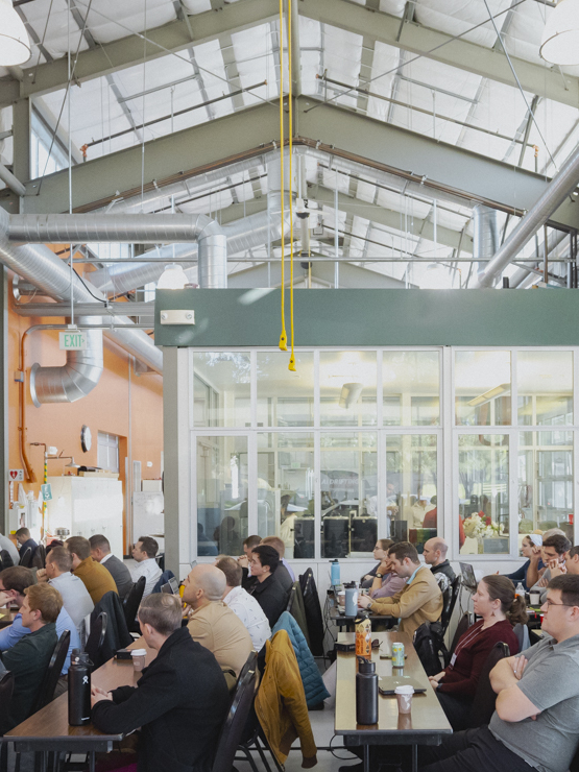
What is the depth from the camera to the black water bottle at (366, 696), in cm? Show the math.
Edges: (366, 657), (366, 726)
Physical size across the view ≈ 26.6 cm
Size in the image = 726 - 657 = 69 px
Focal length ≈ 900 px
Distance from the camera = focal length · physical size / size in the image = 900 · 26.6 / 69 = 347.0 cm
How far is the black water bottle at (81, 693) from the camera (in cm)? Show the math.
Edges: (79, 650), (78, 726)
Physical size across the view ≈ 28.9 cm
Size in the image = √((79 - 78)² + (726 - 650)²) = 76 px
Distance from the camera = focal length · physical size / size in the image = 900 · 28.9 / 76 = 342.2 cm
